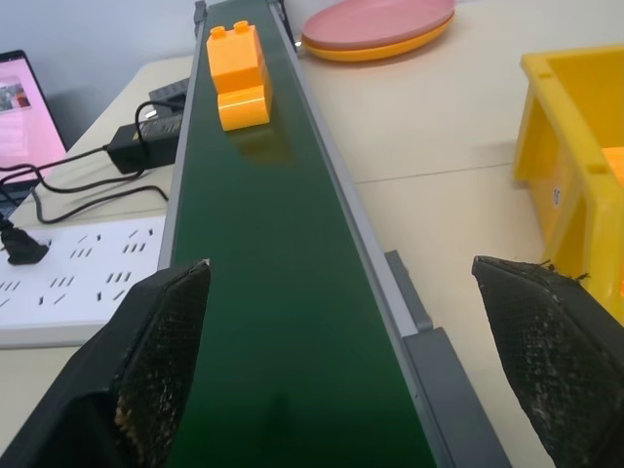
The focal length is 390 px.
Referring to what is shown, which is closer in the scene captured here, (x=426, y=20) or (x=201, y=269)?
(x=201, y=269)

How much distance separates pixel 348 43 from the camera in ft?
1.425

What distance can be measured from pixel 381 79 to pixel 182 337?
41.0 centimetres

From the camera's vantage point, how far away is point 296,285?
153 mm

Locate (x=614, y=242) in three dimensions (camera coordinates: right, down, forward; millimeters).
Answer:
(110, 3, 137)

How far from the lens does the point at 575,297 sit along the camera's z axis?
0.069 metres

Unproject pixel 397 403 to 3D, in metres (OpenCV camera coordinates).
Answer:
(0.025, 0.050, 0.113)

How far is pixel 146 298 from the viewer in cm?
7.2

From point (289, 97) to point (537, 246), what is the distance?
19.4 cm

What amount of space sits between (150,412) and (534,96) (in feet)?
0.761

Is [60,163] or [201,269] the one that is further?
[60,163]

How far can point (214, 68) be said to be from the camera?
25.2cm

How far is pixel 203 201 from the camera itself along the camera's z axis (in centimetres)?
21.0

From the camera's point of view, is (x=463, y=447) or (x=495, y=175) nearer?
(x=463, y=447)

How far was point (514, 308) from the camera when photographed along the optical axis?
0.082 m

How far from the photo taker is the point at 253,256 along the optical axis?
0.169 m

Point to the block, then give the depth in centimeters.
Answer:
(239, 77), 25.3 centimeters

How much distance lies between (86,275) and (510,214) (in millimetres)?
281
